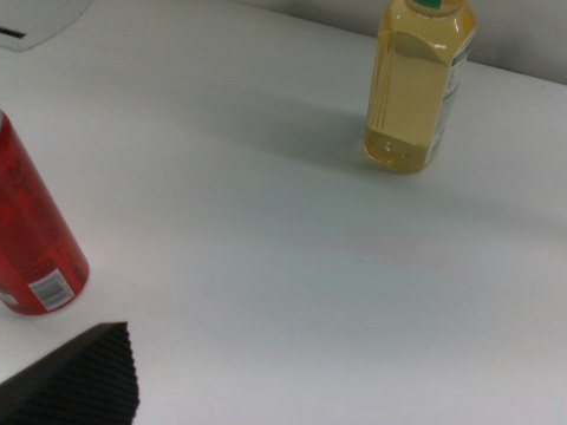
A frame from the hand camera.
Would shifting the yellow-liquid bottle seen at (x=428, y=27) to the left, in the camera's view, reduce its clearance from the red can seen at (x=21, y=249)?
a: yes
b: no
a: yes
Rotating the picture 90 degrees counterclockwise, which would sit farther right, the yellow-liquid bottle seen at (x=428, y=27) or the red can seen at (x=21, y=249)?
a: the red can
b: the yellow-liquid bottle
a: the red can
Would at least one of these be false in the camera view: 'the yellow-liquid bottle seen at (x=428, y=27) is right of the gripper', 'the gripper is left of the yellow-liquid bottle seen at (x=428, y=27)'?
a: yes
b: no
b: no
